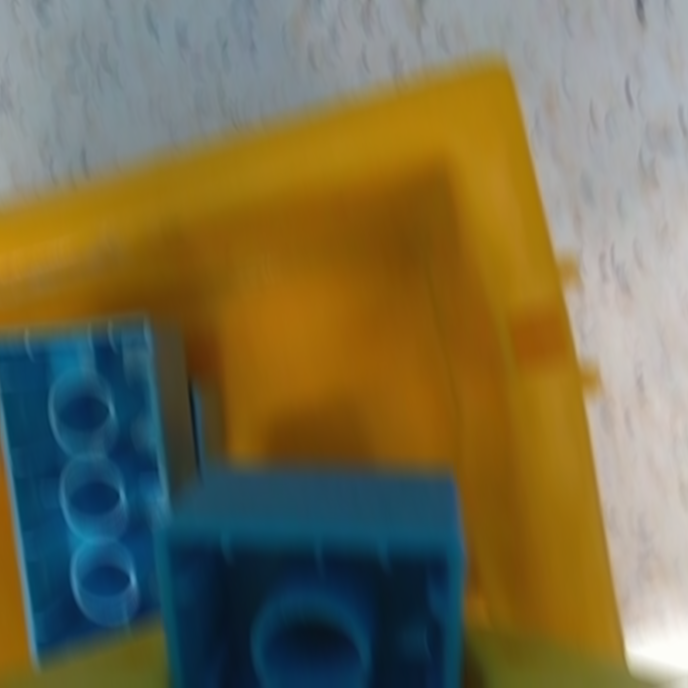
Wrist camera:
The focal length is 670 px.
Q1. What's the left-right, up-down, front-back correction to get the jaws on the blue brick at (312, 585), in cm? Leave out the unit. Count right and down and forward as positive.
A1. [-0.2, -2.0, -0.9]

